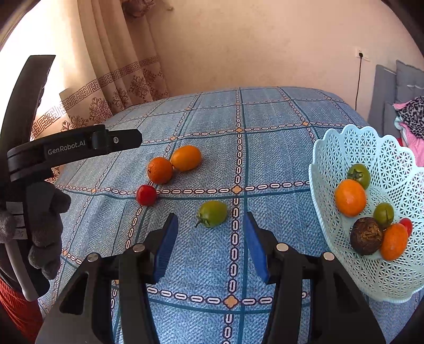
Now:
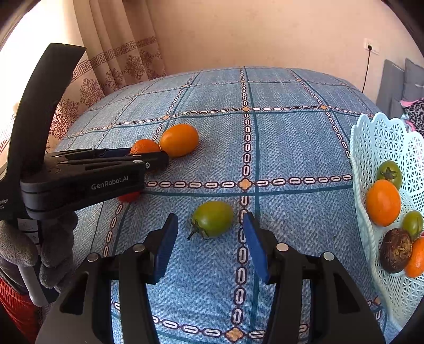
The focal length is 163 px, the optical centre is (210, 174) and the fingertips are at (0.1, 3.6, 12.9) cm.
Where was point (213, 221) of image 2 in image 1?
[213, 213]
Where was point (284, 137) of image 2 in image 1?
[268, 152]
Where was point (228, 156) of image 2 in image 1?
[224, 169]
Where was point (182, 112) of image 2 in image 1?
[186, 134]
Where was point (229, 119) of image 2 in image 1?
[225, 139]
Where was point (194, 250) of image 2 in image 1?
[199, 237]
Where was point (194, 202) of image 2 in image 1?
[199, 203]
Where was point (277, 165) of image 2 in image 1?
[262, 175]
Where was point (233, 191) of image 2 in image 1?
[227, 195]
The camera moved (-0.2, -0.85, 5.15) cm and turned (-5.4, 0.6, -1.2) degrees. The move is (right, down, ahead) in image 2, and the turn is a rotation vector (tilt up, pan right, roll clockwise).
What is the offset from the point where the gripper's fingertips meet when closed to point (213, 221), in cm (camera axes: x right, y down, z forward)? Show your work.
Match in image 1: (213, 213)
Lens distortion: small
With the camera's turn undone = (213, 213) rotated by (5.4, -0.6, 1.2) degrees = (211, 197)
Disparity in y = 197 − 221 = -24 px
Pixels from centre = 197 − 174 = 23 px
Depth = (focal length × move down − pixels from centre × move ahead) / disparity = (163 × (-0.85) − 23 × 5.15) / (-24) = (-138.55 − 118.45) / (-24) = -257 / (-24) = 10.7 cm
Right of the camera = (x − centre x) × depth / focal length = (213 − 210) × 10.7 / 163 = 0.2 cm
Down from the camera = (y − centre y) × depth / focal length = (221 − 174) × 10.7 / 163 = 3.1 cm
Offset = (right, down, depth) − fingertips = (0.2, 3.1, 10.7) − (0.1, 3.6, 12.9) = (0.1, -0.5, -2.2) cm
Would closing now pinch that exact spot? maybe
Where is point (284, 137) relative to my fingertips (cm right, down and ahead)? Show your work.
Match in image 1: (268, 152)
Lens distortion: too large to triangulate
Depth by eye ≈ 17.3 cm
Right of the camera ≈ 8.6 cm
Down from the camera ≈ -4.3 cm
Offset = (right, down, depth) − fingertips = (8.6, -4.3, 17.3) − (0.1, 3.6, 12.9) = (8.5, -7.9, 4.4) cm
Would closing now pinch that exact spot? no
